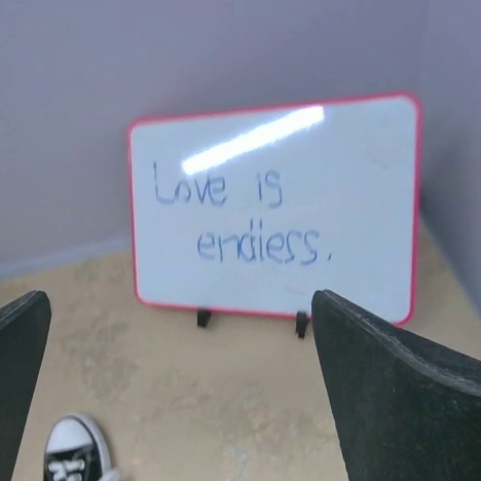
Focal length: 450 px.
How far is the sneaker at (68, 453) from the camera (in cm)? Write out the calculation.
True size: about 8.4 cm
Edges: (45, 453), (108, 453)
Size in pixels = 108 - 45 = 63 px
Depth = focal length * true size / size in pixels = 450 * 8.4 / 63 = 60.0 cm
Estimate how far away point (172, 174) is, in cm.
69.0
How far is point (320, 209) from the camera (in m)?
0.607
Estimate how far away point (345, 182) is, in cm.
58.8
